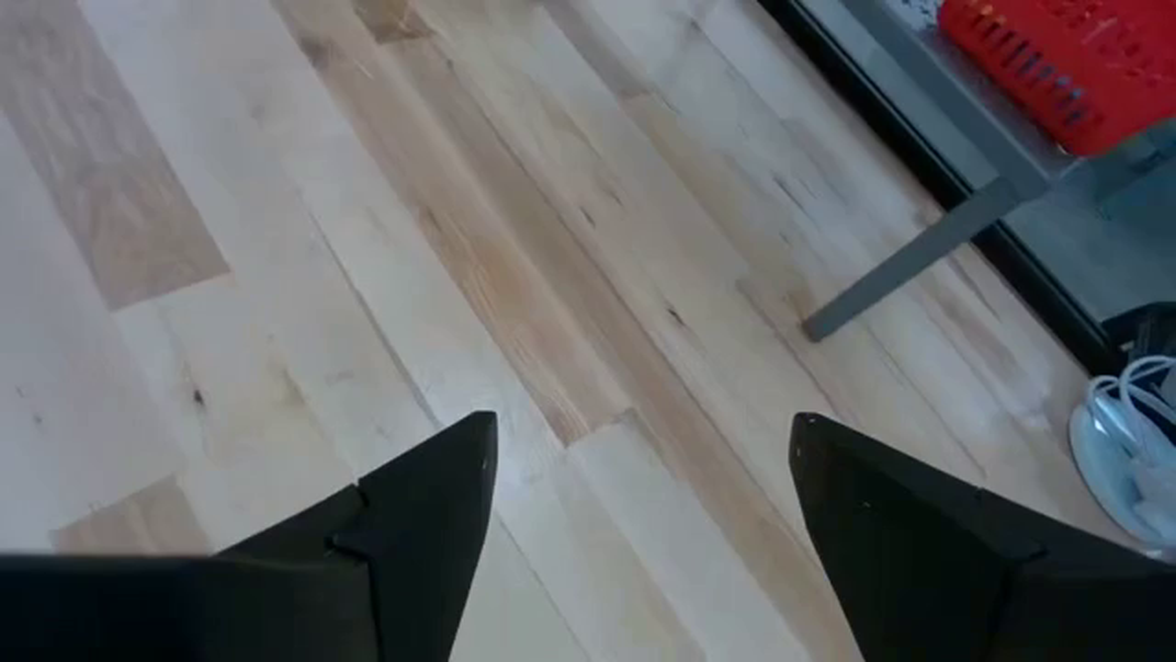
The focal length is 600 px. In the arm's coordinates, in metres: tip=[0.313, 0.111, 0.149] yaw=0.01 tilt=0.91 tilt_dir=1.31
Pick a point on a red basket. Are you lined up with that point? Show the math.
Red basket: at (1075, 54)
Where the gripper would land if lowered vertically: (487, 563)
Error right in the image: about 0.185 m
Error up in the image: about 0.172 m
Image right, in the arm's axes = (cos(yaw), sin(yaw)) = (cos(0.01), sin(0.01)) = (1.000, 0.010)
Image up, in the arm's axes = (-sin(yaw), cos(yaw)) = (-0.010, 1.000)
Move = error right * image right + error up * image up = 0.185 * (1.000, 0.010) + 0.172 * (-0.010, 1.000) = (0.183, 0.174) m
Target = tip + move = (0.313, 0.111) + (0.183, 0.174) = (0.496, 0.285) m
Length of the move = sqrt(0.183^2 + 0.174^2) = 0.253 m
Lined up (within 0.02 m)? 0.253 >= 0.02, so no
